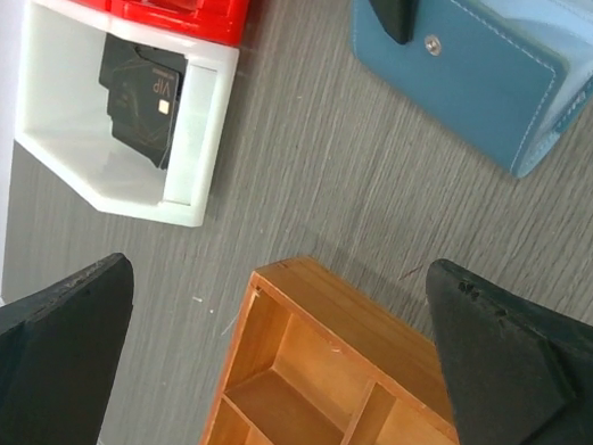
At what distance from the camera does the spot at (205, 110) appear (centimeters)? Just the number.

30.2

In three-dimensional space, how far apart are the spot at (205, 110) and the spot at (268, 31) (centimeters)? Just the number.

6.5

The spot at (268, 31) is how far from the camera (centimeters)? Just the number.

30.7

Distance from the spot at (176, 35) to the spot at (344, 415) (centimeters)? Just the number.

24.6

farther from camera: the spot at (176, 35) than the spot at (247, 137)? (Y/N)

N.

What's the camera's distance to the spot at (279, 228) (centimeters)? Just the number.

32.1

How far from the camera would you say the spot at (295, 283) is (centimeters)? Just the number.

27.3

